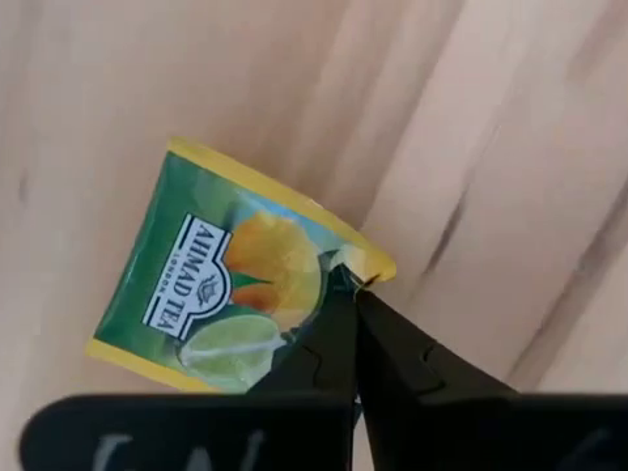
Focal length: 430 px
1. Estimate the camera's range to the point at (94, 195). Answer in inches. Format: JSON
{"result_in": 4.3}
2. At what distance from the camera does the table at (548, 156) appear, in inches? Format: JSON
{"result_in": 4.2}
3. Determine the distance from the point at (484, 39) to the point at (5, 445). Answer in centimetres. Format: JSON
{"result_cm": 17.3}
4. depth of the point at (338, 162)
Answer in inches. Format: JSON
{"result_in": 4.2}
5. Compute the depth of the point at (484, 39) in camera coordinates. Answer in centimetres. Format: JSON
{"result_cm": 10.0}
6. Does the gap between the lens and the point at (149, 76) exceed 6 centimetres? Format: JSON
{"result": true}
